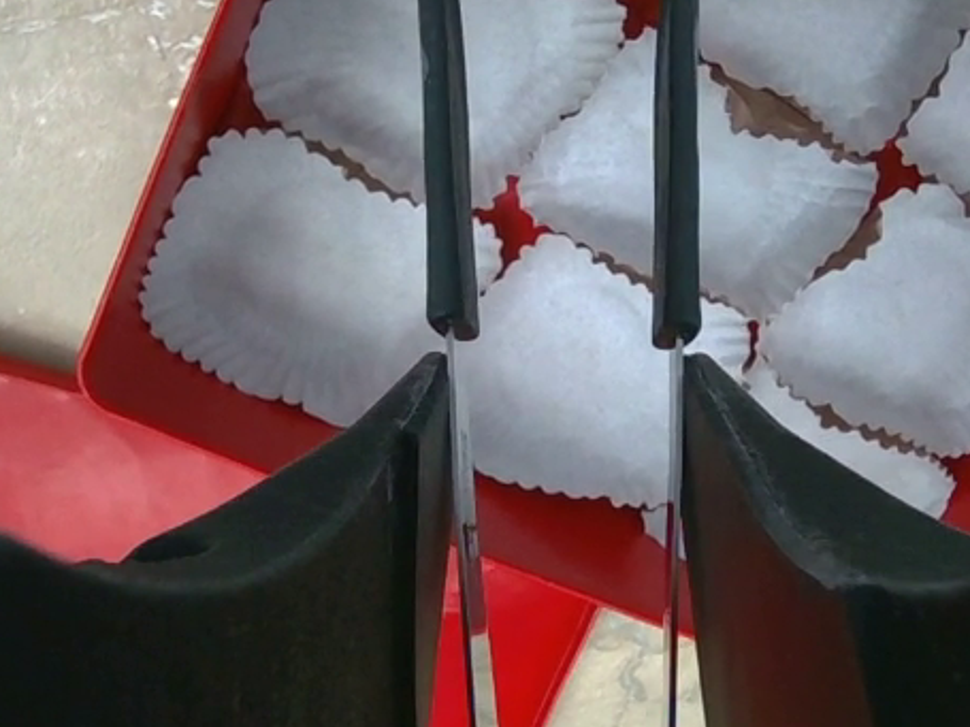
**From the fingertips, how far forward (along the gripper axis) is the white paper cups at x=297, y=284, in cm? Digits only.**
8.3

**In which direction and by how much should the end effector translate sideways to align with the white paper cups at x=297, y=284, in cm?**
left by 7.9

